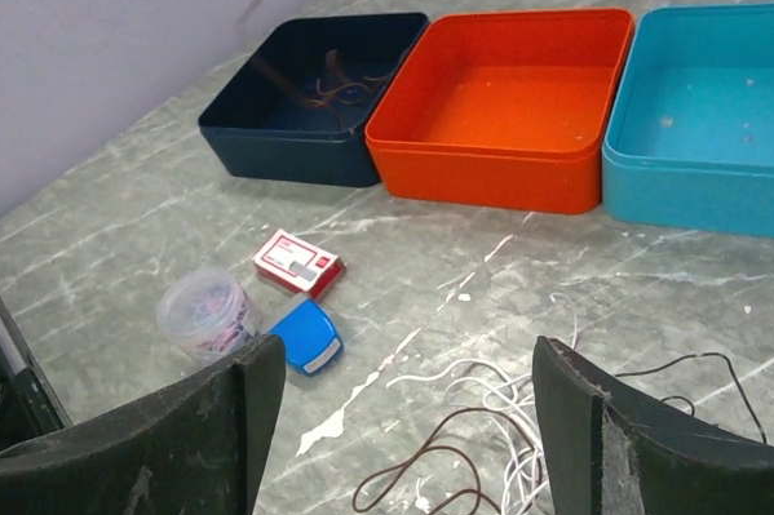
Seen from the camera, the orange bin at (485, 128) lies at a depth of 0.50 metres.
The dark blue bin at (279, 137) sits 0.48 metres from the camera.
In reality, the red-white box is 0.04 metres wide.
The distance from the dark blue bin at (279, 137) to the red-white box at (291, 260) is 0.12 metres.
